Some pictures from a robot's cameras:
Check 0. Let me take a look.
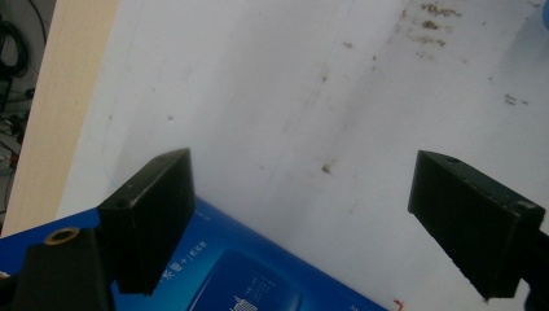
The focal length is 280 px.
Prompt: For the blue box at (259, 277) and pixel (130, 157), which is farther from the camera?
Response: Pixel (130, 157)

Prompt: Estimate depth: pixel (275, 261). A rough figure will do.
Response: 233 mm

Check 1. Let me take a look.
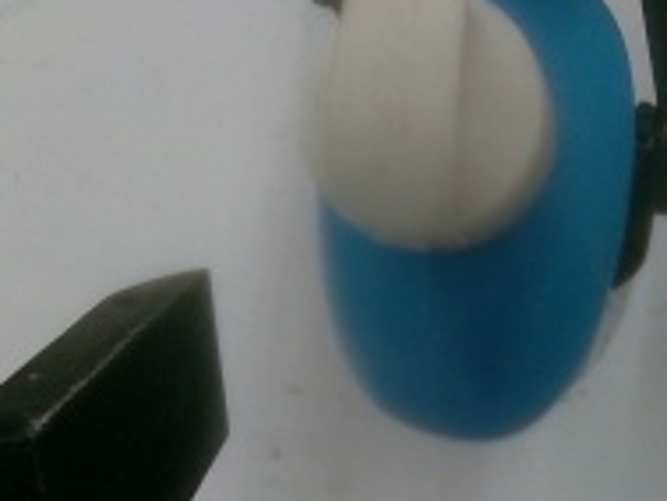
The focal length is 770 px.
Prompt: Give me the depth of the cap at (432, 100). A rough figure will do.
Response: 91 mm

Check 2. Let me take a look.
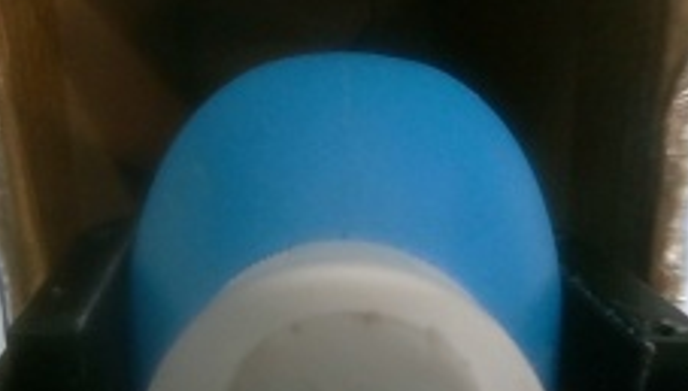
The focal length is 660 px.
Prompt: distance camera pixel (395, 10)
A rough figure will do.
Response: 248 mm

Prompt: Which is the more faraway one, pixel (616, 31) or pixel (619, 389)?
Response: Pixel (616, 31)

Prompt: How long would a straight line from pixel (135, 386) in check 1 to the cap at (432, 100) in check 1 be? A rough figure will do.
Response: 46 mm

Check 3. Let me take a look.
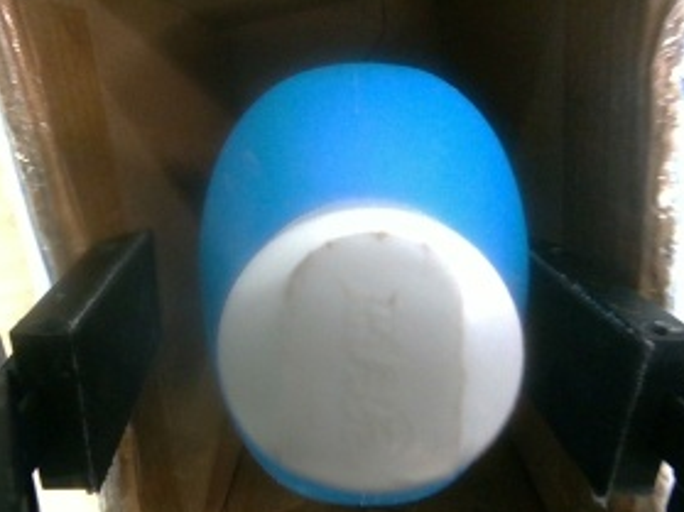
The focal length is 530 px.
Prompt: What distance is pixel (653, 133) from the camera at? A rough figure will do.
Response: 88 mm

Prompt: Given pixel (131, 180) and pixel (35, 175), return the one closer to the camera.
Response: Pixel (35, 175)

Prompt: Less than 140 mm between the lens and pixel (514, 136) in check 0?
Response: Nope

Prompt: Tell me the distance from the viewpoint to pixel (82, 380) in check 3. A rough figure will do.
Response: 65 mm

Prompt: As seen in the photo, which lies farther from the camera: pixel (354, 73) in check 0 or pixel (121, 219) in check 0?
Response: Pixel (354, 73) in check 0

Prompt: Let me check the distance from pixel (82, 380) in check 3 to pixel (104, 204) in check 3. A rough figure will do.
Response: 33 mm

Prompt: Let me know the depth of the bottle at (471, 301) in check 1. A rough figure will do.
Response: 106 mm

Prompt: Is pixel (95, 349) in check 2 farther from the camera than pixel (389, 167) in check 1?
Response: Nope

